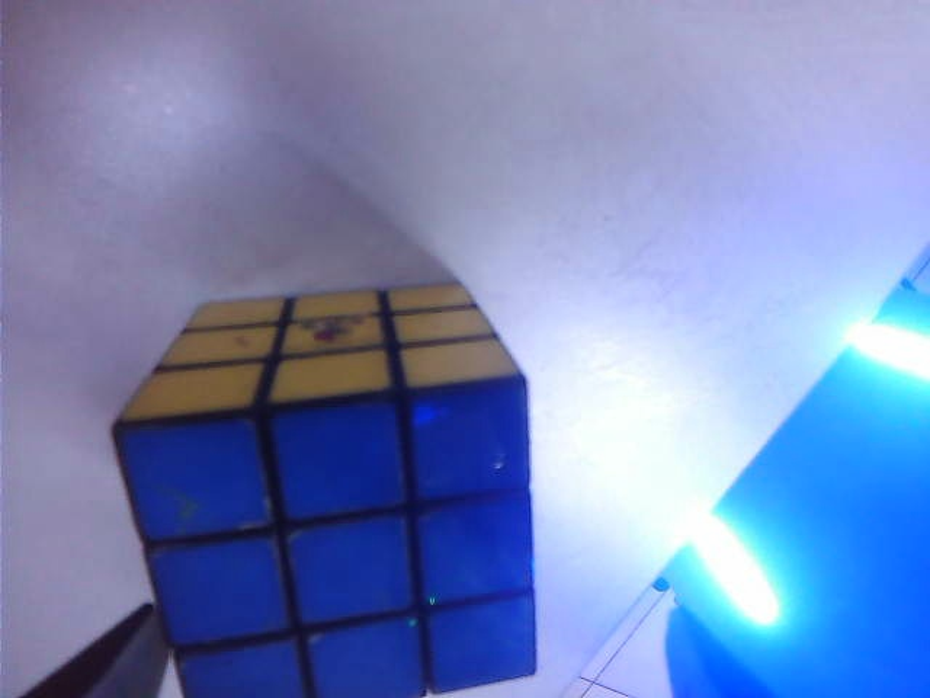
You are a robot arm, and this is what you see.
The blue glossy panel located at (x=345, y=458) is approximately 1.7 centimetres in width.
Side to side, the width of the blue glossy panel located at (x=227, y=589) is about 1.8 centimetres.
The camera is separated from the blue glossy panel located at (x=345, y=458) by 9.6 centimetres.
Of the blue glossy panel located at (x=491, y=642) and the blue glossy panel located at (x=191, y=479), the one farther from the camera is the blue glossy panel located at (x=491, y=642).
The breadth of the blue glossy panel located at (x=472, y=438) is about 1.7 centimetres.
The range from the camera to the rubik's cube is 9.8 centimetres.
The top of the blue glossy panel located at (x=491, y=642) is 5.6 centimetres above the work surface.
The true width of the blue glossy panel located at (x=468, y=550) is 1.8 centimetres.
